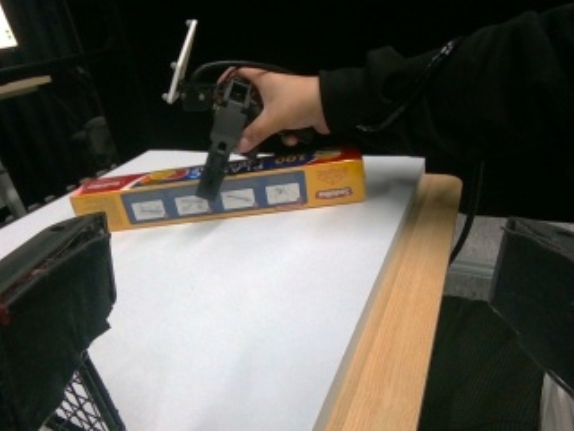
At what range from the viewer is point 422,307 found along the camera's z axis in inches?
12.60

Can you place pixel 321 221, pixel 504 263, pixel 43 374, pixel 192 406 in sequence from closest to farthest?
pixel 43 374 < pixel 504 263 < pixel 192 406 < pixel 321 221

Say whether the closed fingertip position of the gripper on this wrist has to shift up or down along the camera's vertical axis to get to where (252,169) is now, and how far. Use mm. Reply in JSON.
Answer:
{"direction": "up", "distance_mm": 60}

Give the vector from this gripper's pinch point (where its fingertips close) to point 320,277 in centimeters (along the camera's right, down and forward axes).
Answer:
(2.5, 4.6, 22.7)

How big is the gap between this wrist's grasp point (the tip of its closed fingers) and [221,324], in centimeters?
21.0

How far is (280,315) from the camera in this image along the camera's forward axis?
30.4cm

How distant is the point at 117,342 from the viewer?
0.970ft

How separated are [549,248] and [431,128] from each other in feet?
1.005

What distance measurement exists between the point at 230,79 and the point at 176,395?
0.299 meters

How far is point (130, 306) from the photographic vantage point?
1.092 ft

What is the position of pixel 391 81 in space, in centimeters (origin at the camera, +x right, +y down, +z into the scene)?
(9.6, -12.3, 36.2)

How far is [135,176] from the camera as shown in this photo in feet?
1.558

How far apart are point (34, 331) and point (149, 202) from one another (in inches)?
16.04

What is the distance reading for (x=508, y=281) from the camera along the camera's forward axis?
0.086 m

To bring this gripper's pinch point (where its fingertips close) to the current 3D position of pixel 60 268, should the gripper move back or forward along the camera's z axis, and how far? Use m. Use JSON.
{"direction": "back", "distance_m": 0.046}

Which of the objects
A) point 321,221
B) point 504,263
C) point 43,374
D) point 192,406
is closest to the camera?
point 43,374

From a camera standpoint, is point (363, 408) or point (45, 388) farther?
point (363, 408)

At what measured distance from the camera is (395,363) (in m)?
0.275

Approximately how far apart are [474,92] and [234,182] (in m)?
0.250

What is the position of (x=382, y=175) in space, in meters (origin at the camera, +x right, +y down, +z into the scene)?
(0.123, -0.052, 0.512)

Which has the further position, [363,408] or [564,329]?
[363,408]

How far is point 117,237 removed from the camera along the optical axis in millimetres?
450

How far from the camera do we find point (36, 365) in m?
0.061

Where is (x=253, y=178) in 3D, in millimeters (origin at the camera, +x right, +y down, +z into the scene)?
(-38, -41, 436)

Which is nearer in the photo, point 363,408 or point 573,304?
point 573,304

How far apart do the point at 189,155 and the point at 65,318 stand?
0.648 m

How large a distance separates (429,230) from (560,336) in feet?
1.167
